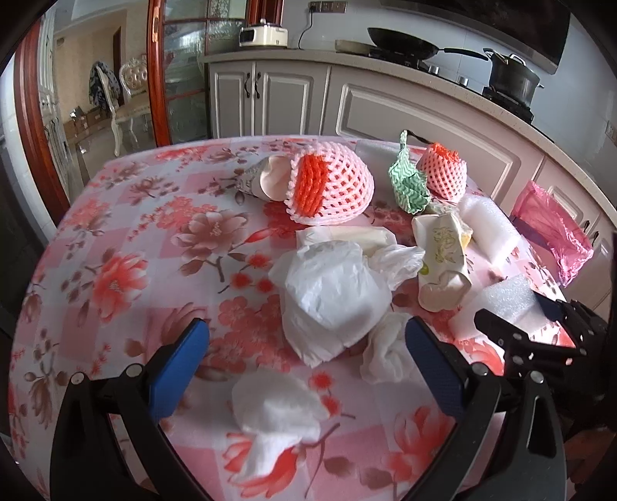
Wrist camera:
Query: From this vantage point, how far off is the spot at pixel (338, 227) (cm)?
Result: around 22.6 centimeters
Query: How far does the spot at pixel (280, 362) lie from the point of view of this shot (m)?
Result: around 0.158 meters
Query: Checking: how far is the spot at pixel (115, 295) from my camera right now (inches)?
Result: around 6.7 inches
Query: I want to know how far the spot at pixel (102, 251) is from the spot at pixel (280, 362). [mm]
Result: around 239 millimeters
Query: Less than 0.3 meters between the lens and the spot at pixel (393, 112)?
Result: no
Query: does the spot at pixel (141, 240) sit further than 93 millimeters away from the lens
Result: yes
